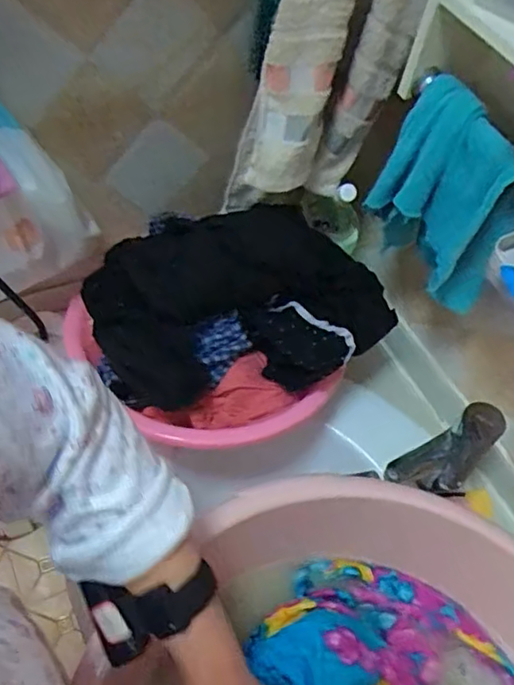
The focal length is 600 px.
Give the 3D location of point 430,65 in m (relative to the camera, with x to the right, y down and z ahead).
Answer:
(0.157, -0.253, 0.601)

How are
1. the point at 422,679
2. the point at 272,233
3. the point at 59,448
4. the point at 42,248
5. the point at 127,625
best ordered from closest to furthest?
the point at 59,448, the point at 127,625, the point at 422,679, the point at 42,248, the point at 272,233

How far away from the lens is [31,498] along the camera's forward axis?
1.179 ft

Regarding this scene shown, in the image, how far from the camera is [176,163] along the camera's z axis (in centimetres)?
79.0

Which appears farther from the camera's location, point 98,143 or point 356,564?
point 98,143

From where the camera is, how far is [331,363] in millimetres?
679

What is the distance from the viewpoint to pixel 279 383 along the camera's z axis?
27.46 inches

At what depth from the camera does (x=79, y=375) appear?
1.170 ft

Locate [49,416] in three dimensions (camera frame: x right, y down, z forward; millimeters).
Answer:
(-119, 42, 336)

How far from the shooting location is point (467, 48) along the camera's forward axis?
1.945 ft

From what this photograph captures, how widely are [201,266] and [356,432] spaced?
0.299m

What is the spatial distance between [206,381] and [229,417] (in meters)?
0.052

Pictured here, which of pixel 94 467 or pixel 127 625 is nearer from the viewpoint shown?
pixel 94 467

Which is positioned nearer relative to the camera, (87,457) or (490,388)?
(87,457)

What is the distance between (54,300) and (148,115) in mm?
270

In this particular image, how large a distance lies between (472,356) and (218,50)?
472 mm

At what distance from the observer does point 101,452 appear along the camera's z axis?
1.179 feet

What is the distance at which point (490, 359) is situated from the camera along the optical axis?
78.0cm

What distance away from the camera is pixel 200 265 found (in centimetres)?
67.7

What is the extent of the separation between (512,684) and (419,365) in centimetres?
40.4

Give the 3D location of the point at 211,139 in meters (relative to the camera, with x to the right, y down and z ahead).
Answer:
(-0.058, -0.249, 0.774)

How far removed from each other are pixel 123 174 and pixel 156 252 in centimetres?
16.3

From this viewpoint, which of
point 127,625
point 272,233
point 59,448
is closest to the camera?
point 59,448
